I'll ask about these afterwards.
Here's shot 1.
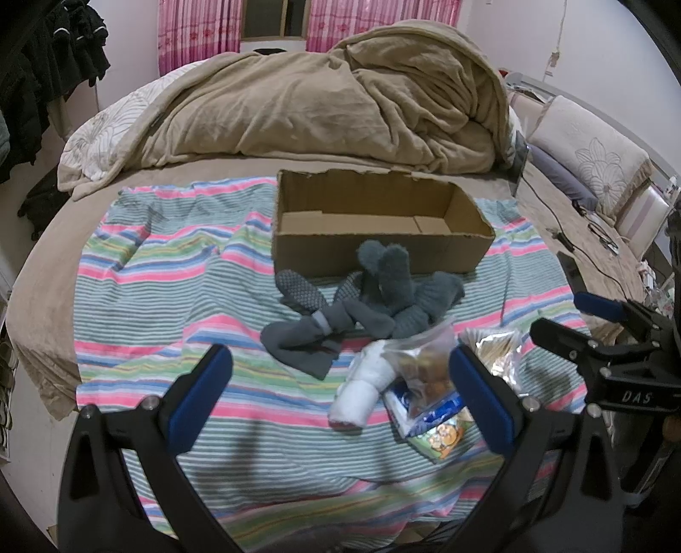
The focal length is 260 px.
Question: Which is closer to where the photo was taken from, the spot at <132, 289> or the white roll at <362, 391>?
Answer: The white roll at <362, 391>

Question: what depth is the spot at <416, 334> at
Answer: About 0.233 m

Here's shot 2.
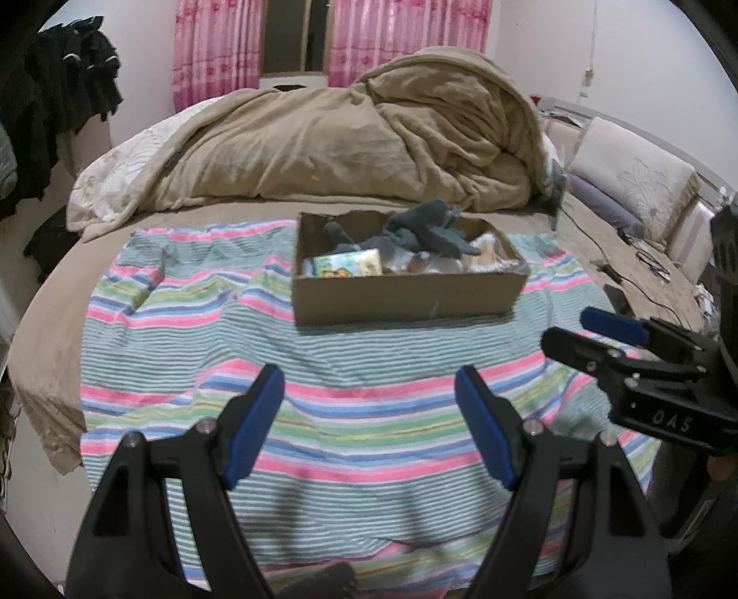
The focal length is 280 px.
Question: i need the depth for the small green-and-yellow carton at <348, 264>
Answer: About 0.269 m

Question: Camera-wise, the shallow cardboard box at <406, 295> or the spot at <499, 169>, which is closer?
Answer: The shallow cardboard box at <406, 295>

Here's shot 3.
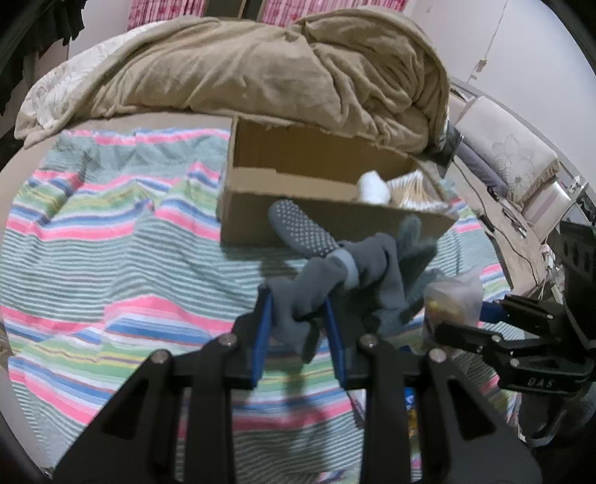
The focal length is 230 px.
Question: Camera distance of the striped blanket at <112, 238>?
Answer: About 0.168 m

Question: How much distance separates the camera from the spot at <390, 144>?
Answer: About 0.546 m

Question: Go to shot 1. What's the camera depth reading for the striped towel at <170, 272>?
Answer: About 0.274 m

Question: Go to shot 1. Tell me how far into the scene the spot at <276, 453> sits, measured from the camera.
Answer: About 0.165 m

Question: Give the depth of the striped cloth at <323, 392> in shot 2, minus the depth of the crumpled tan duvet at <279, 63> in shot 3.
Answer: -0.124 m

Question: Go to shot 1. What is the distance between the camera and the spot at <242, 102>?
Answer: About 0.438 m

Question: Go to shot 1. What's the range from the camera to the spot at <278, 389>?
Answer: About 0.205 m

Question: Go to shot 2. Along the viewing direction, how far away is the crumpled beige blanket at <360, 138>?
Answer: About 0.510 m

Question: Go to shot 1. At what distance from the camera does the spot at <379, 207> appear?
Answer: About 0.359 m

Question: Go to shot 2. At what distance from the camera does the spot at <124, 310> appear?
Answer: About 0.246 m

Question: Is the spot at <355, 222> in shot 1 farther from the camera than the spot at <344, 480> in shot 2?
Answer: Yes

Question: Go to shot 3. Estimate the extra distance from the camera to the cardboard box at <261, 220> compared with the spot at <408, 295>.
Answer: About 0.024 m

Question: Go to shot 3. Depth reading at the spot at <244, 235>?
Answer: About 0.183 m

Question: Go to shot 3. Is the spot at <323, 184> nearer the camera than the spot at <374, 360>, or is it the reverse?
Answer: The spot at <374, 360>

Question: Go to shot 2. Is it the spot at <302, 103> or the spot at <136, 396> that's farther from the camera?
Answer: The spot at <302, 103>

